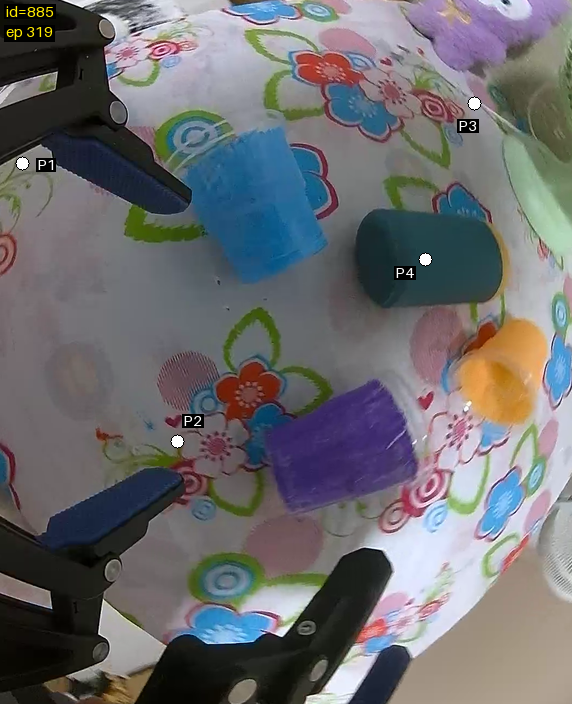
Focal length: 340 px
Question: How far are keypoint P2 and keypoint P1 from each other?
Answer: From keypoint P2 to keypoint P1 it is 0.232 metres.

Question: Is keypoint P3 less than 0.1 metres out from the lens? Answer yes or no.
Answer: no

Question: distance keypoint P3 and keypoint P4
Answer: Keypoint P3 and keypoint P4 sit about 0.310 metres from each other.

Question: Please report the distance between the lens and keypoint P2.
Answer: From where the picture was taken, keypoint P2 is about 0.193 metres away.

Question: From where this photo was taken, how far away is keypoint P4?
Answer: The camera is separated from keypoint P4 by 0.183 metres.

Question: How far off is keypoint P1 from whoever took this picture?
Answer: Keypoint P1 is at a depth of 0.157 metres.

